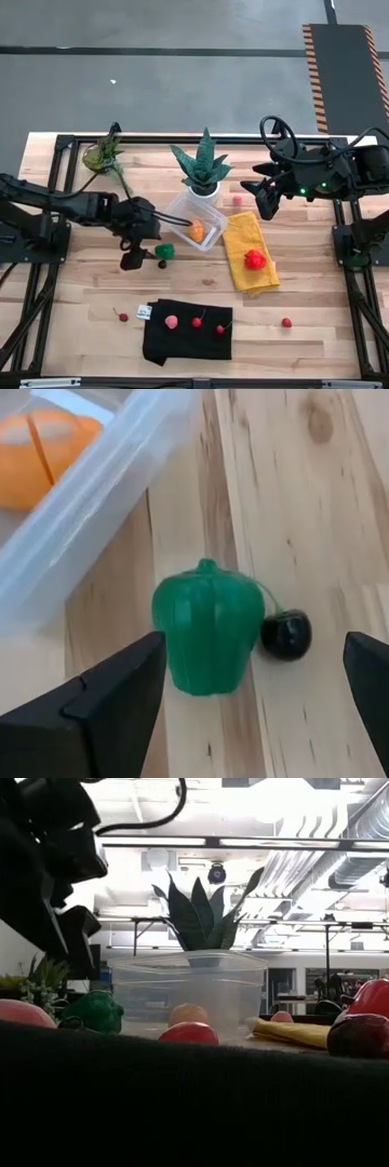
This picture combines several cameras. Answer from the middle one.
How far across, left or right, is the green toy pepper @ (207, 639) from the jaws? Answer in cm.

Left by 2 cm

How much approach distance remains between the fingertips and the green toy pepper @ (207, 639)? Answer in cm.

About 3 cm

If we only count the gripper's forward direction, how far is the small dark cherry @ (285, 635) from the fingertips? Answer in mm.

About 53 mm

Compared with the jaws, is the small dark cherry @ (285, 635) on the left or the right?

Right

